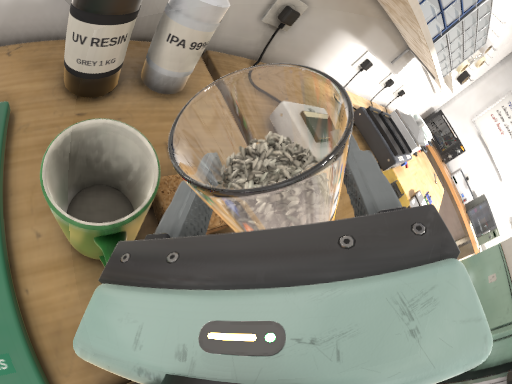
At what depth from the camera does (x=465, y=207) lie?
1.725 meters

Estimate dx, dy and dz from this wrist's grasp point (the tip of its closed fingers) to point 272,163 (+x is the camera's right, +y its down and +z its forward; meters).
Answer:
(-0.003, 0.007, -0.010)

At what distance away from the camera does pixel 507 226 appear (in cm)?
147.3

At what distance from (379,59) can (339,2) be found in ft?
1.337

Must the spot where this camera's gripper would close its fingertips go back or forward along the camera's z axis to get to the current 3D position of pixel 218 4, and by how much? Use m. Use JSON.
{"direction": "forward", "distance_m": 0.057}

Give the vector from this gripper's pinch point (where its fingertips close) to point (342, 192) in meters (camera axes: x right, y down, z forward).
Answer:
(0.156, 0.025, 0.296)

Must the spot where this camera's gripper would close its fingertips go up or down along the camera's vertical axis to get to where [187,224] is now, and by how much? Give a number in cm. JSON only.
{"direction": "down", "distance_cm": 3.9}

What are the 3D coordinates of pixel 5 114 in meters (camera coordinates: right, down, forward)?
(-0.268, -0.083, 0.144)

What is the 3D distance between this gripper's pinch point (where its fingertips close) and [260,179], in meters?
0.022

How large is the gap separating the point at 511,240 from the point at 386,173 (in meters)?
0.419

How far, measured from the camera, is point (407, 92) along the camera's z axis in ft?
3.802

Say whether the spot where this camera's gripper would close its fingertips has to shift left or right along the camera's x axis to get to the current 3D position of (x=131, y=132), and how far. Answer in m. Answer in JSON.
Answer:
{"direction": "left", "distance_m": 0.099}

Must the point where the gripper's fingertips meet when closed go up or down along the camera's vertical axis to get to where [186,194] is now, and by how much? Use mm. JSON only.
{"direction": "down", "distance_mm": 25}

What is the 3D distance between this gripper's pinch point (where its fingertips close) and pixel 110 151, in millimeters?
128

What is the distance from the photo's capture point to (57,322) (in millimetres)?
127

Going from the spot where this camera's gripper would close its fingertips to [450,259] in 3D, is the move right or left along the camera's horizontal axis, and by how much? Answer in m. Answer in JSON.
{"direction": "right", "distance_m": 0.035}

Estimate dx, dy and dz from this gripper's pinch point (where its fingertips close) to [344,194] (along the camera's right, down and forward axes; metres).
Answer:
(0.161, 0.029, 0.297)

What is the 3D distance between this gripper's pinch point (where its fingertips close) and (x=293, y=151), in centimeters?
1.2

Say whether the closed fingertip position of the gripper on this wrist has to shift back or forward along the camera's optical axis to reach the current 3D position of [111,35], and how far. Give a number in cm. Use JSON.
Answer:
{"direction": "forward", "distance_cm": 2.6}

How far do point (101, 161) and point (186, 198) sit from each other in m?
0.113
